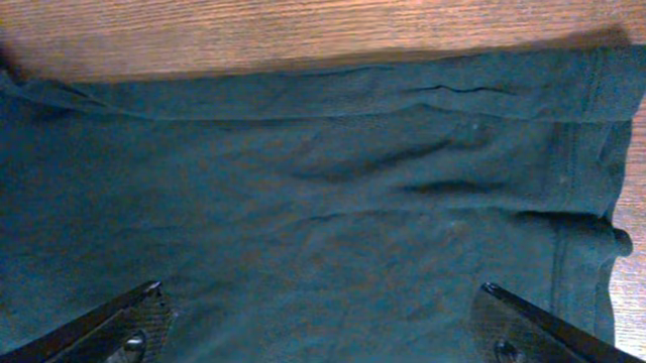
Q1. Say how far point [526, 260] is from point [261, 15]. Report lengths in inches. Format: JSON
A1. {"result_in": 8.3}

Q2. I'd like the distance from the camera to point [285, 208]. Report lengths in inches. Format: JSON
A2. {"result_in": 8.2}

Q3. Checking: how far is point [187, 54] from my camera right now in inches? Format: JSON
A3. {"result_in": 7.9}

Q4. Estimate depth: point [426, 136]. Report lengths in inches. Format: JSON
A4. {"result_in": 7.4}

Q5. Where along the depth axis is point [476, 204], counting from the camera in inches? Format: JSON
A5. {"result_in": 7.4}

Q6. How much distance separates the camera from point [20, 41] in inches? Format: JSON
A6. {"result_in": 8.6}

